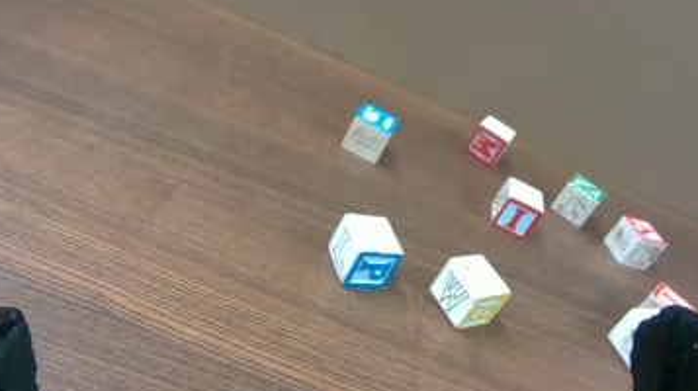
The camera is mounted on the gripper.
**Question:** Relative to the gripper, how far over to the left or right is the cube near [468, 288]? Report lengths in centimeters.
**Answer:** Should be 7.0 cm to the right.

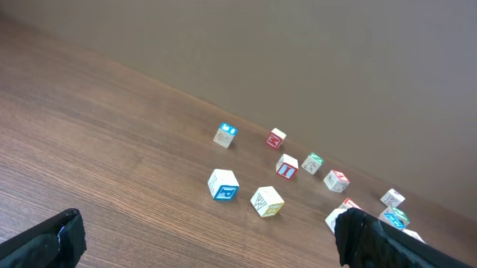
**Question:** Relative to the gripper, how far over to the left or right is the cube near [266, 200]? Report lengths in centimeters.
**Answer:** Should be 7.0 cm to the right.

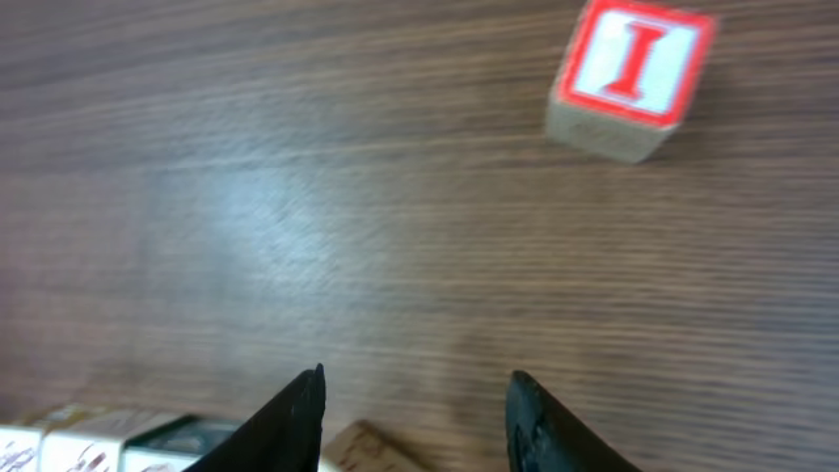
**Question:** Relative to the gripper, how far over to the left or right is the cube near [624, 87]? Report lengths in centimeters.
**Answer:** Should be 5.2 cm to the right.

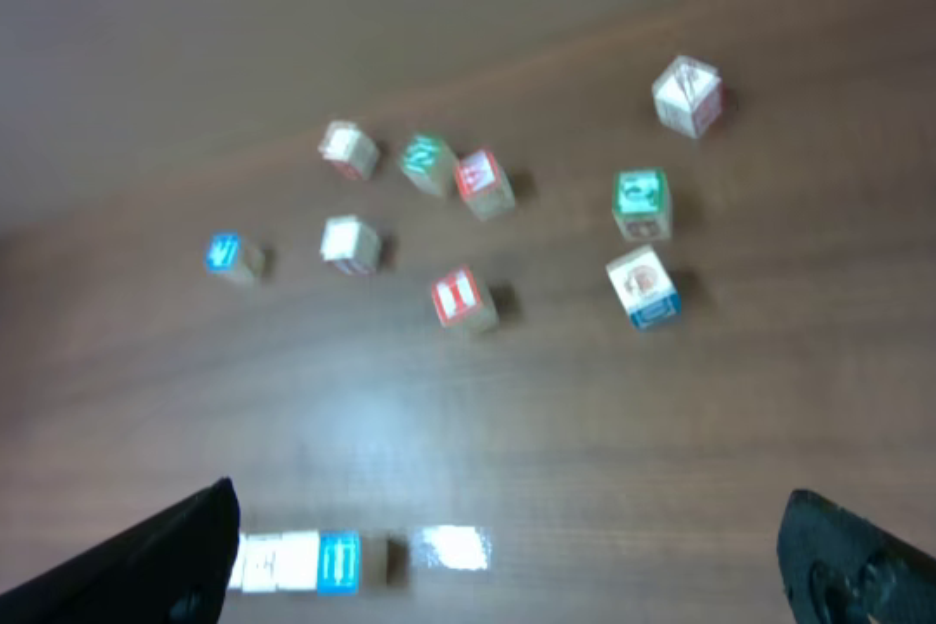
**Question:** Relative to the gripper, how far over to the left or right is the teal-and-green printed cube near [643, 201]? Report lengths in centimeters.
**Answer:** Should be 7.9 cm to the right.

